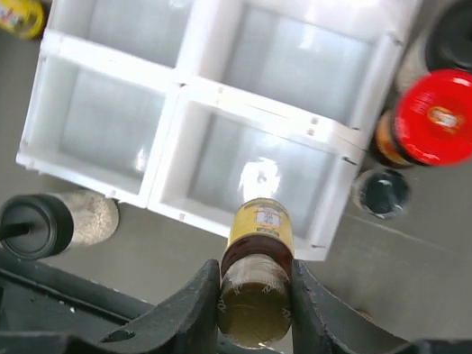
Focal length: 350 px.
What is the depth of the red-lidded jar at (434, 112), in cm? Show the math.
True size ≈ 6.5 cm
Edge pixels: (433, 72), (436, 165)
Apparent size = sqrt((436 - 433)^2 + (165 - 72)^2) = 93 px
Depth = focal length * true size / apparent size = 350 * 6.5 / 93 = 24.5 cm
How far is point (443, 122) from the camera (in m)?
0.245
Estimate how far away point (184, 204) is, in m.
0.362
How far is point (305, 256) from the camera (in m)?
0.346
